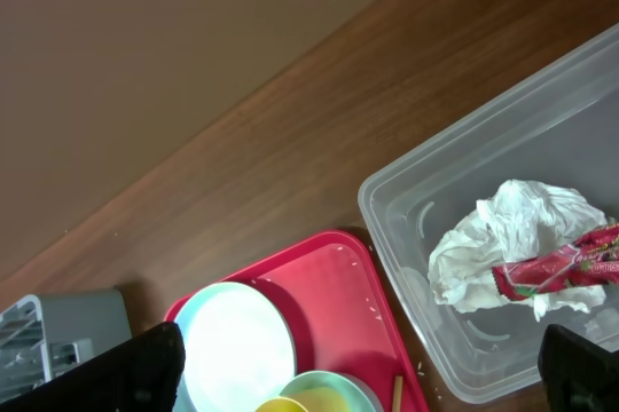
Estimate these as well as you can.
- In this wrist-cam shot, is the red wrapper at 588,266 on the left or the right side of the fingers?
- right
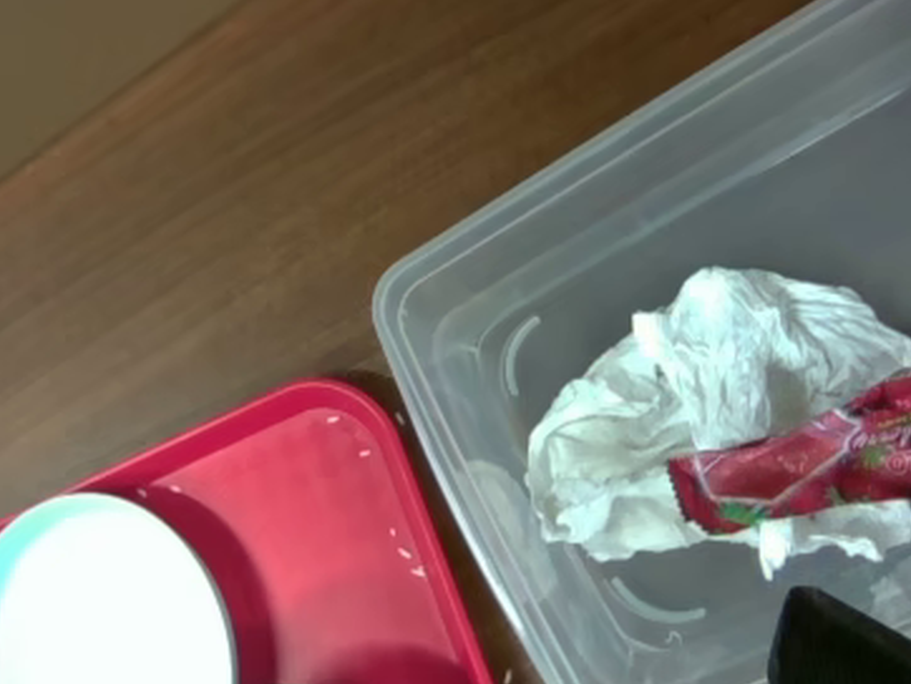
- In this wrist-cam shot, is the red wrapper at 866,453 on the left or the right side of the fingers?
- right
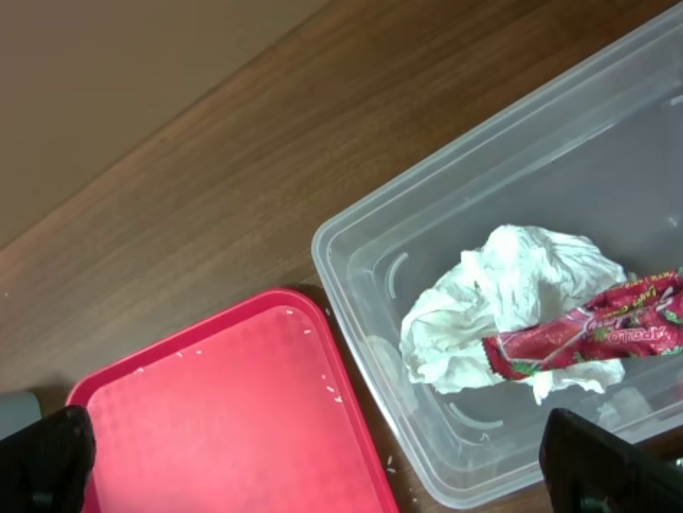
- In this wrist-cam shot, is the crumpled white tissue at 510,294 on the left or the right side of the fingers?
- right
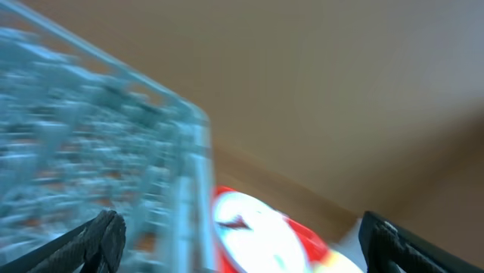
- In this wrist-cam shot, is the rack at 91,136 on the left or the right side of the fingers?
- left
